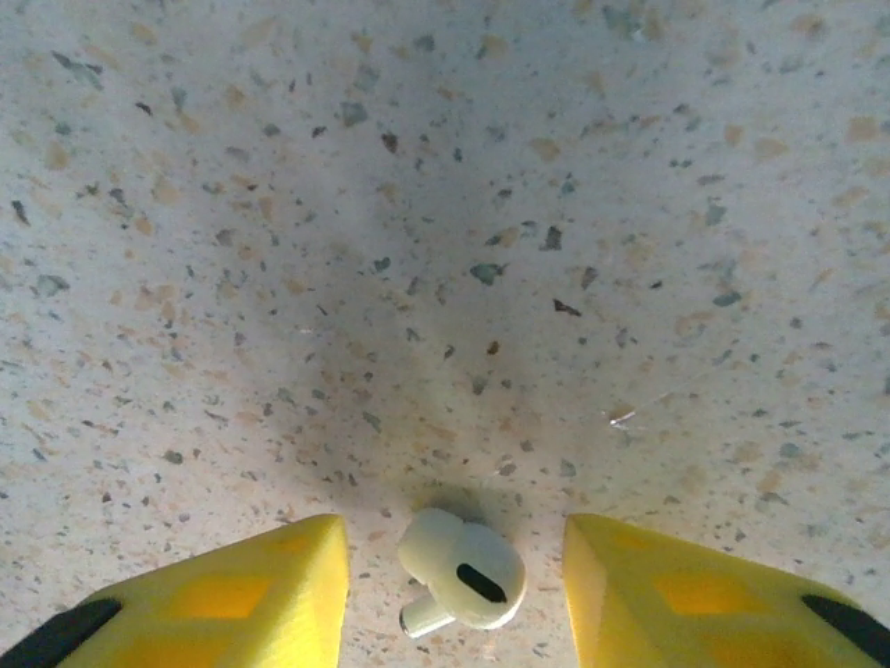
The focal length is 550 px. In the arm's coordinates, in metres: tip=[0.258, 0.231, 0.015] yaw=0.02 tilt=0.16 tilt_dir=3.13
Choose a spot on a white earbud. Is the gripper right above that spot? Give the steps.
White earbud: pixel (460, 572)
Spot straight below the gripper: (455, 542)
Error right in the image: about 0.002 m
Error up in the image: about -0.001 m
Image right, in the arm's axes = (cos(yaw), sin(yaw)) = (cos(0.02), sin(0.02)) = (1.000, 0.020)
Image up, in the arm's axes = (-sin(yaw), cos(yaw)) = (-0.020, 1.000)
Move = error right * image right + error up * image up = 0.002 * (1.000, 0.020) + (-0.001) * (-0.020, 1.000) = (0.002, -0.001) m
New position = tip + move = (0.258, 0.231) + (0.002, -0.001) = (0.260, 0.230) m
Length of the move = sqrt(0.002^2 + (-0.001)^2) = 0.002 m
Lined up (within 0.02 m)? 0.002 < 0.02, so yes
